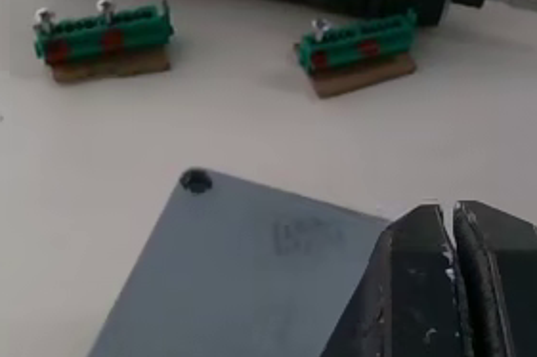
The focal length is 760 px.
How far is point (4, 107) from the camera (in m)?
0.246
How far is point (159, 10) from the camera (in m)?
0.286
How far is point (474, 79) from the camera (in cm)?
28.7
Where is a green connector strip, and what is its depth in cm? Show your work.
Location: (383, 37)
Edge pixels: (299, 55), (413, 30)
Size in pixels = √((413 − 299)² + (55 − 30)²) = 117 px
True size ≈ 4.3 cm
Distance from the camera = focal length × true size ÷ size in pixels = 760 × 4.3 ÷ 117 = 27.9 cm
